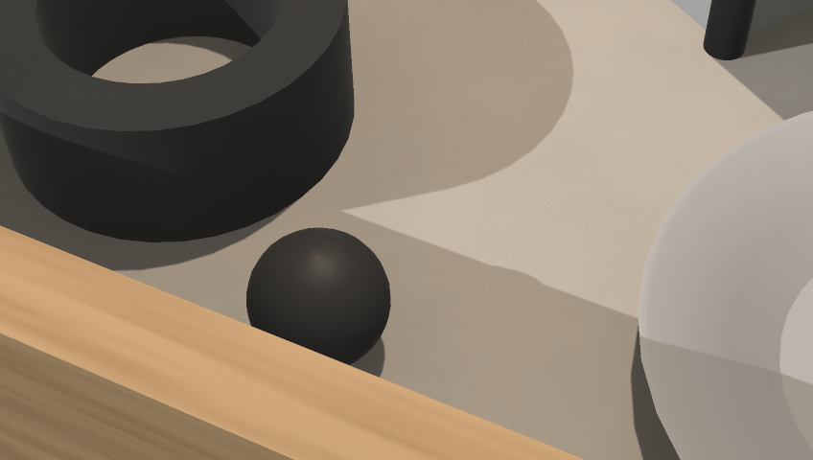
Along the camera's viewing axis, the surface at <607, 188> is 42.2 cm out.
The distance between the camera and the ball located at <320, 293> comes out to 35.0 cm.
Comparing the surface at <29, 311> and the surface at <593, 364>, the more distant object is the surface at <593, 364>.
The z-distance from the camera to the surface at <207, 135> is 38.0 cm.
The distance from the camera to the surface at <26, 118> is 38.6 cm.
